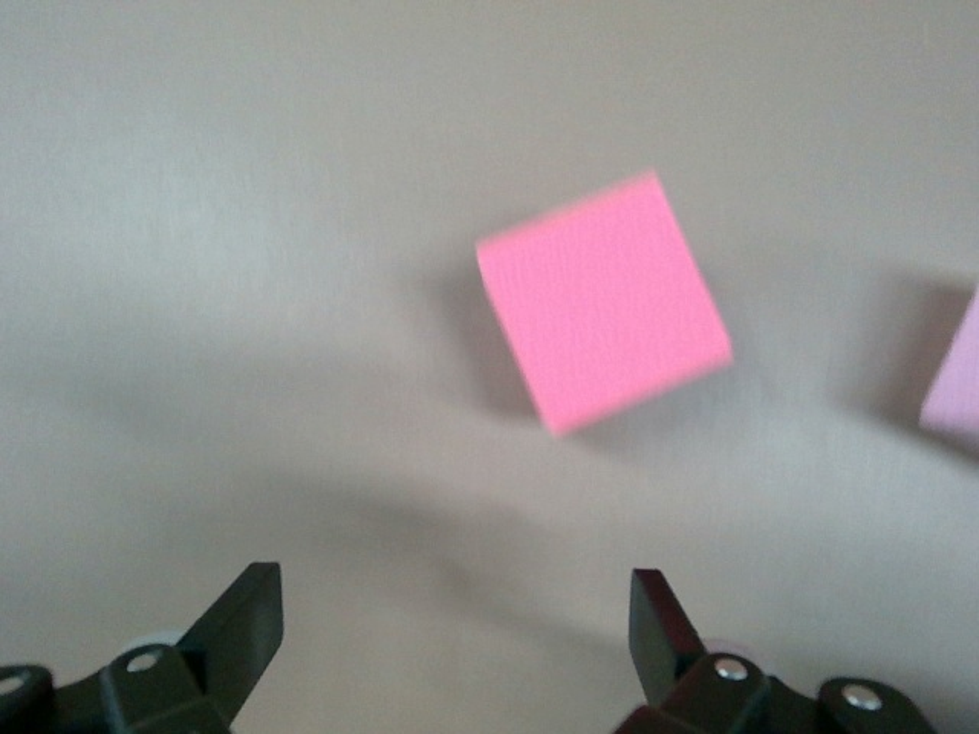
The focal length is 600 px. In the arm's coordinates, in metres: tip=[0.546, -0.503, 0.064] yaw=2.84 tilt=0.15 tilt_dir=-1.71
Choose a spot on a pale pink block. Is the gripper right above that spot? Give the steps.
Pale pink block: at (950, 412)
Spot straight below the gripper: (473, 540)
Gap right in the image ≈ 0.182 m
Gap up in the image ≈ 0.047 m
Image right, in the arm's axes = (cos(yaw), sin(yaw)) = (cos(2.84), sin(2.84)) = (-0.955, 0.297)
Image up, in the arm's axes = (-sin(yaw), cos(yaw)) = (-0.297, -0.955)
Move = gap right × image right + gap up × image up = 0.182 × (-0.955, 0.297) + 0.047 × (-0.297, -0.955) = (-0.188, 0.009) m
New position = tip + move = (0.546, -0.503) + (-0.188, 0.009) = (0.358, -0.494) m
Distance to move = √((-0.188)² + 0.009²) = 0.188 m
Lined up (within 0.02 m)? 0.188 ≥ 0.02, so no
